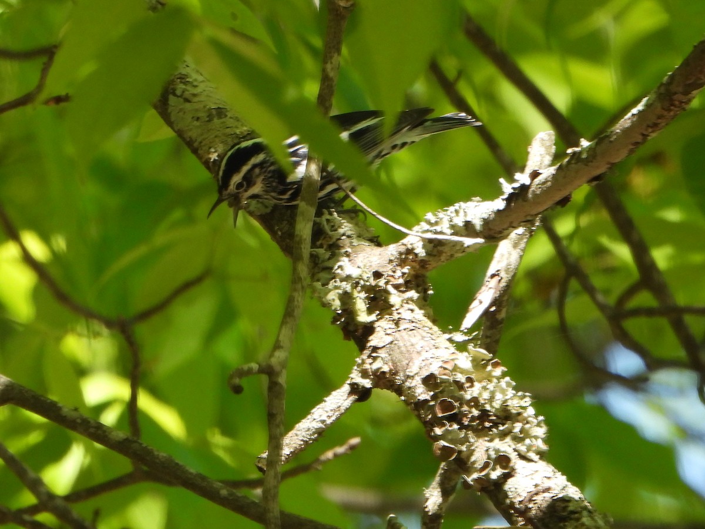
What width must the gripper clear to close on the thin twig at (514, 250) (cm)? Number only. Answer: 1
distance from camera to the thin twig at (514, 250) (cm)? Number only. Answer: 45
